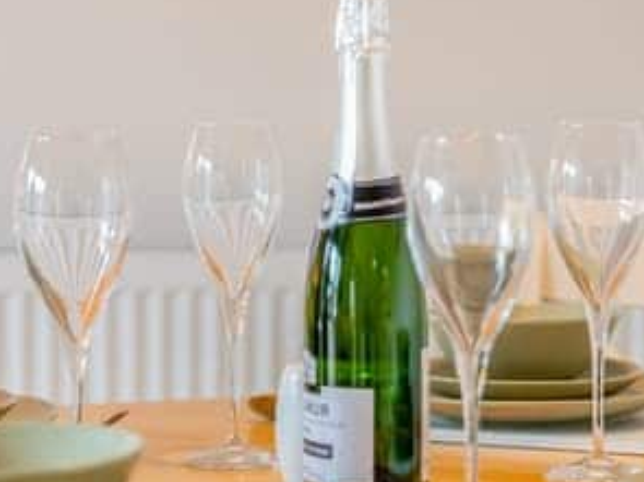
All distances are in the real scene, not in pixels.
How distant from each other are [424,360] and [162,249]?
1.49 m

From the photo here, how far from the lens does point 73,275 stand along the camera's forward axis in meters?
1.35

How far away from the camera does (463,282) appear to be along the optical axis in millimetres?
1065

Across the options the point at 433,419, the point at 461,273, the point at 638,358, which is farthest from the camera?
the point at 638,358

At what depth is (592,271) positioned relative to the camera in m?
1.32

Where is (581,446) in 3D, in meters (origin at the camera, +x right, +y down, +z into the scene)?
(0.20, 0.15, 1.41)

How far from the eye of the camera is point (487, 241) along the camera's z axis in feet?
3.47

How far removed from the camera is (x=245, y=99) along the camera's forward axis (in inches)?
105

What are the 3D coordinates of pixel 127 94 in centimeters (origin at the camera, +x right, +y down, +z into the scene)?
(-28, -21, 267)

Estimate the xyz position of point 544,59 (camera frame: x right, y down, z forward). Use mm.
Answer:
(323, -263, 2722)

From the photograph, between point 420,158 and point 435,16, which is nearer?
point 420,158

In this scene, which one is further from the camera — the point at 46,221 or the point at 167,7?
the point at 167,7

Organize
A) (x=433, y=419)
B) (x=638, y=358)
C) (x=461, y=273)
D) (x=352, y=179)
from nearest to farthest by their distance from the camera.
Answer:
1. (x=461, y=273)
2. (x=352, y=179)
3. (x=433, y=419)
4. (x=638, y=358)

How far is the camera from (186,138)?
2.67 m

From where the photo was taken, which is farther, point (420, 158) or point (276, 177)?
point (276, 177)

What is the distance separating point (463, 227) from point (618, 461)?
14.1 inches

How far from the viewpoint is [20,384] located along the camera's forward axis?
2.57 meters

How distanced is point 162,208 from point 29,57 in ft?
0.93

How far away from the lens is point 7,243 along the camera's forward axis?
2.65 m

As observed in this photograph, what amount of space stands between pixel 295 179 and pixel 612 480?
143cm

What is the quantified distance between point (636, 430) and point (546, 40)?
4.41ft

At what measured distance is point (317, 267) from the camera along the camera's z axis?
4.13ft

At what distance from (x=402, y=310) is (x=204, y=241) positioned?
0.73ft
